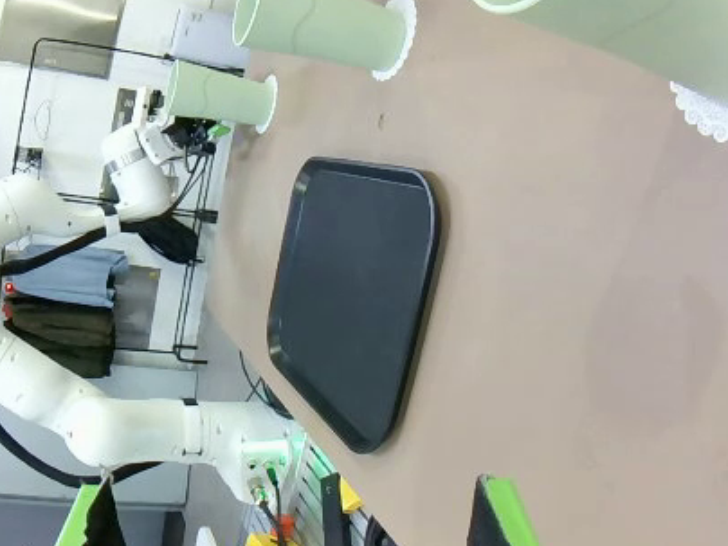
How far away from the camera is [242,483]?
106.9 centimetres

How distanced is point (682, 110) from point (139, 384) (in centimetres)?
441.1

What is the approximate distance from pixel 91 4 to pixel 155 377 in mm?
2589

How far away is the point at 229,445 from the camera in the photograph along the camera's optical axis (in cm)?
104.9

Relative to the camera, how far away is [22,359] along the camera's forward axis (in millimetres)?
880

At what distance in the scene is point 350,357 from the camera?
0.65 m

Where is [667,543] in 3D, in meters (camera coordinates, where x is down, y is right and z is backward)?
(0.139, 0.166, -0.303)

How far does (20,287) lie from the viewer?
3709mm

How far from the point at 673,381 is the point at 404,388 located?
269 mm

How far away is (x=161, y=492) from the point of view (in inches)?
174.82

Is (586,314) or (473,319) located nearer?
(586,314)

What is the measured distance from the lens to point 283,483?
1.07 metres

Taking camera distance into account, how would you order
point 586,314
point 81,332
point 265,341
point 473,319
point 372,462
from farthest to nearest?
point 81,332
point 265,341
point 372,462
point 473,319
point 586,314

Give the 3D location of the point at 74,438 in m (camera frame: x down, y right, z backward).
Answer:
(0.251, -0.439, -0.908)

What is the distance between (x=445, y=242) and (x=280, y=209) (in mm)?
408

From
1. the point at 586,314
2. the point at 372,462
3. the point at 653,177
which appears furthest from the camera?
the point at 372,462

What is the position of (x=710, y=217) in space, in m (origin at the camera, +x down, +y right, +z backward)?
(-0.032, 0.184, -0.314)

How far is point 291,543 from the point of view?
103.0 cm

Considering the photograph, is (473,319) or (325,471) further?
(325,471)

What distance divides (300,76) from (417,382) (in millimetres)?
524

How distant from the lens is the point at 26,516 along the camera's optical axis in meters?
4.34

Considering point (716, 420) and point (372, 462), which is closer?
point (716, 420)

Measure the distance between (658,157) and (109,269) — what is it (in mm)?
4067
